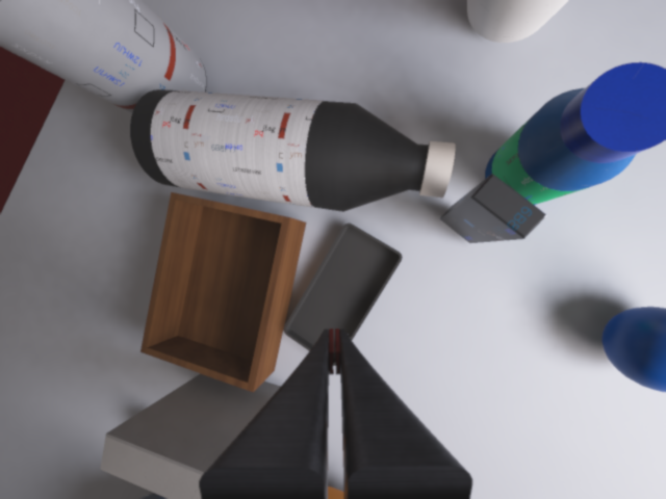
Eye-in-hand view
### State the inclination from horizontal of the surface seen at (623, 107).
Approximately 0°.

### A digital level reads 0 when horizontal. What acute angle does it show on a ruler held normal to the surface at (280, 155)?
Approximately 72°.

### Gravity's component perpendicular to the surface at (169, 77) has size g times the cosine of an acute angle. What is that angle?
Approximately 90°.

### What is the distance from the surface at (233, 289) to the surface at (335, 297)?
Approximately 7.8 centimeters.

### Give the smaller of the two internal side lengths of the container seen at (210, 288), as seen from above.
Approximately 7.8 centimeters.

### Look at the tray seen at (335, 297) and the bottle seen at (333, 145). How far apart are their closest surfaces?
Approximately 1.1 centimeters.

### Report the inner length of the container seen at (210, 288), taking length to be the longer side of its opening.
Approximately 10.4 centimeters.

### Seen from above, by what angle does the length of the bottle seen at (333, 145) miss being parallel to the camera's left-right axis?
Approximately 10°.

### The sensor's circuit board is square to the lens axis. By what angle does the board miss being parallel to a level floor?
Approximately 12°.

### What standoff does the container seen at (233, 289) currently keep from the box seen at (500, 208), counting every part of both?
Approximately 9.2 centimeters.

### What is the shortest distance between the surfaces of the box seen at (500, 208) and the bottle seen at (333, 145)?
Approximately 0.8 centimeters.

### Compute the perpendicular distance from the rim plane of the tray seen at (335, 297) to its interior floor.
Approximately 0.8 centimeters.

